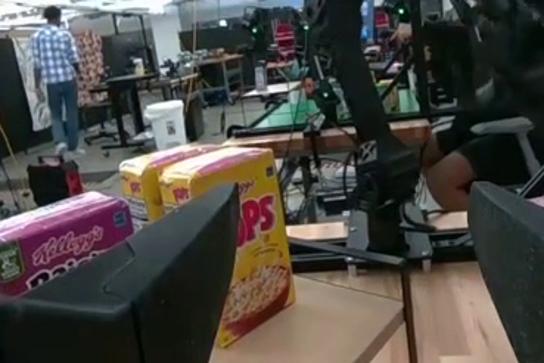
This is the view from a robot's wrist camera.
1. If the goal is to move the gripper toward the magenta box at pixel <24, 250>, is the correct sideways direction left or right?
left
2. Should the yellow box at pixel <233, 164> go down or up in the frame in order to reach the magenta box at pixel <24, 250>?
down
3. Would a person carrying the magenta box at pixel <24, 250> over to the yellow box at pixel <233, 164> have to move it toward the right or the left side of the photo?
right
